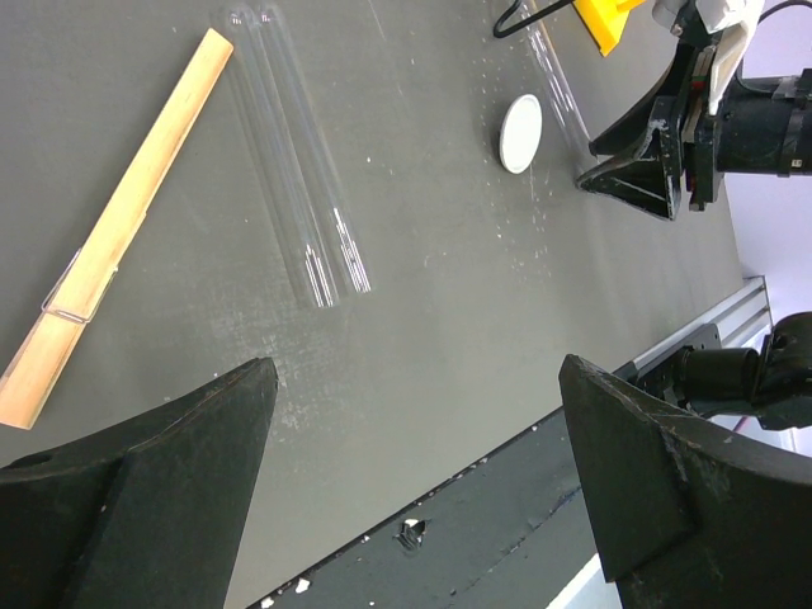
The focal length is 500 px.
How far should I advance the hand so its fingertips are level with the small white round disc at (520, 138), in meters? 0.230m
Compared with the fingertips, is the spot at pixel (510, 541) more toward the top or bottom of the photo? bottom
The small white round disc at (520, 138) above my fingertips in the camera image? yes
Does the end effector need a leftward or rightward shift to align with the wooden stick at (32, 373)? left
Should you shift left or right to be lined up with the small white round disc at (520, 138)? right
